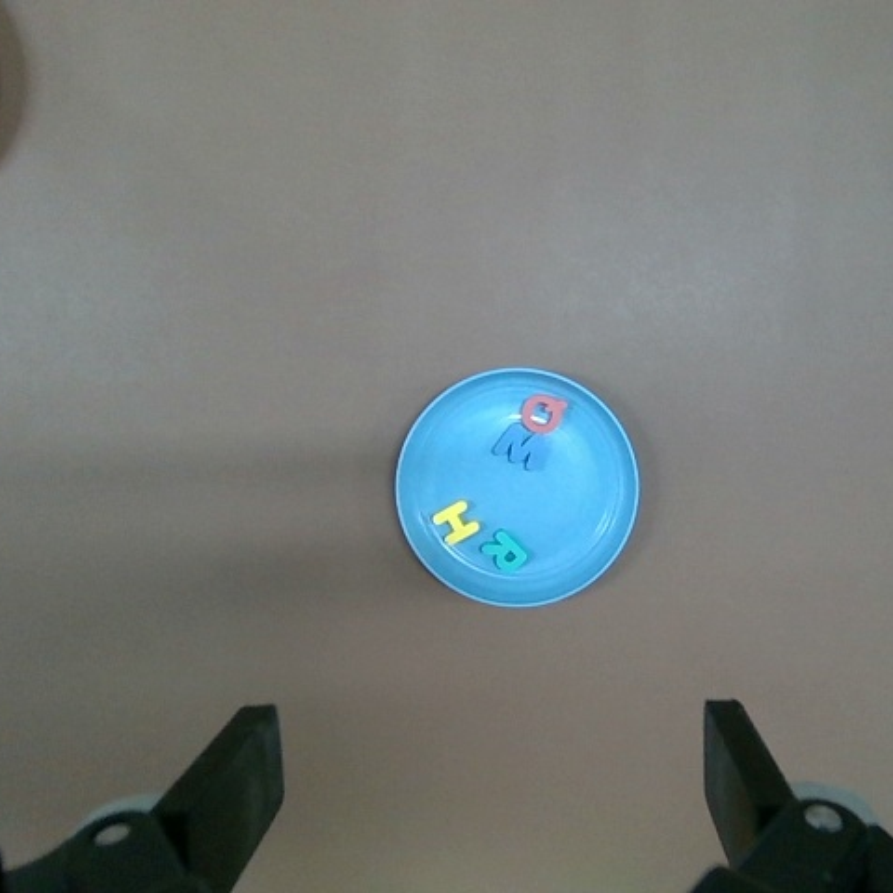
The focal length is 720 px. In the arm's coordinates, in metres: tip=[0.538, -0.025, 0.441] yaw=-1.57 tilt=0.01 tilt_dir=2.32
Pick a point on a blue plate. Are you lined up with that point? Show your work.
Blue plate: at (519, 484)
Spot straight below the gripper: (528, 455)
Offset right in the picture ~ -0.008 m
Offset up in the picture ~ -0.025 m
Picture right, in the arm's axes = (cos(yaw), sin(yaw)) = (cos(-1.57), sin(-1.57)) = (0.001, -1.000)
Picture up, in the arm's axes = (-sin(yaw), cos(yaw)) = (1.000, 0.001)
Move = offset right * picture right + offset up * picture up = -0.008 * (0.001, -1.000) + (-0.025) * (1.000, 0.001) = (-0.025, 0.008) m
Goal = tip + move = (0.538, -0.025) + (-0.025, 0.008) = (0.513, -0.017) m
Distance to move = sqrt((-0.025)**2 + 0.008**2) = 0.026 m
Lined up (within 0.02 m)? 0.026 >= 0.02, so no
